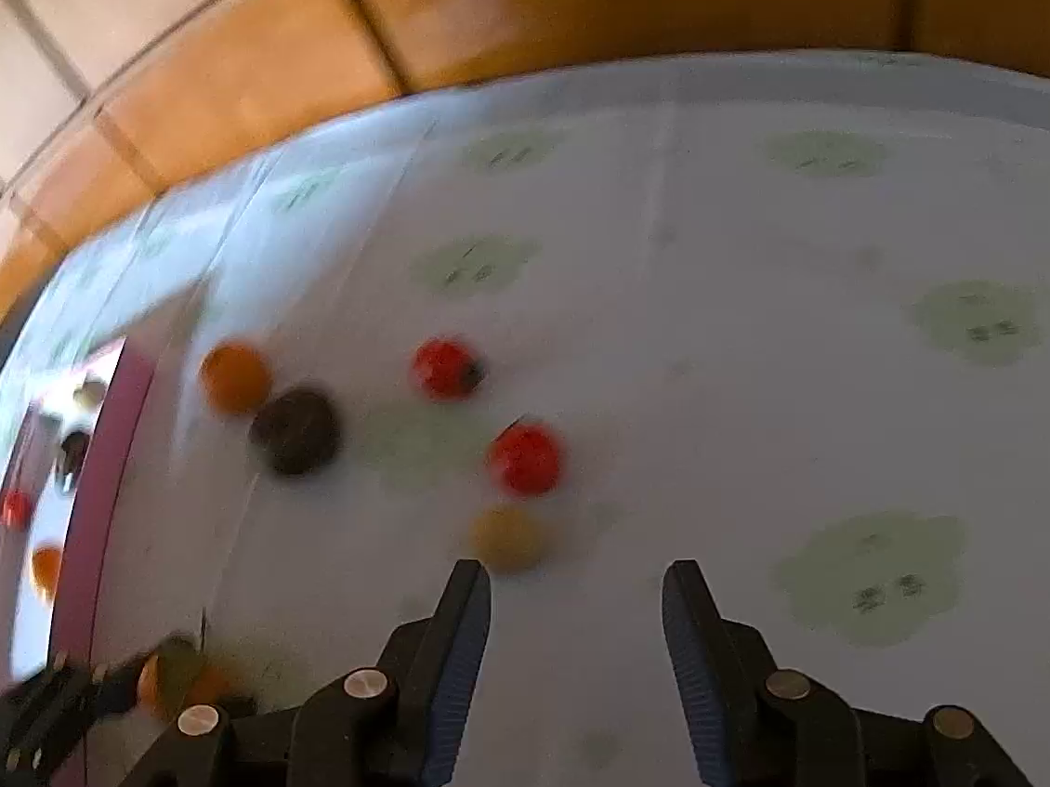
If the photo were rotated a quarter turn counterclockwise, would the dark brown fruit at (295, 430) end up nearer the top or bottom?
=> bottom
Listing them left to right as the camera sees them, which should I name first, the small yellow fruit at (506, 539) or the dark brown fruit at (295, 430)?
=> the dark brown fruit
